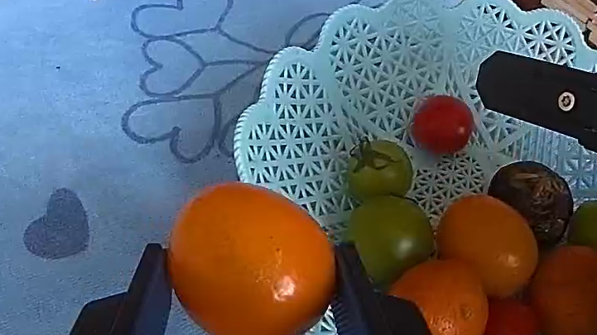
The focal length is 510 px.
If a tape measure were stretched from the red tomato at (441,127) to the orange fruit at (247,254), which way would it unroll in the image, right or left? Return JSON. Answer: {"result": "left"}
With a dark bar growing down from the image's top, would the red tomato at (441,127) stay uncovered longer than the orange fruit at (247,254)? Return JSON. Answer: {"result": "no"}
In a horizontally flipped copy of this photo, which side of the red tomato at (441,127) would the orange fruit at (247,254) be on: left or right? Return JSON. Answer: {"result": "right"}
Suppose you skip the red tomato at (441,127) except when it is nearer the camera than the orange fruit at (247,254). Do you skip the red tomato at (441,127)? Return JSON. Answer: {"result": "yes"}
Scanning the photo from top to bottom, do you reach the orange fruit at (247,254) before the red tomato at (441,127)? Return JSON. Answer: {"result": "no"}
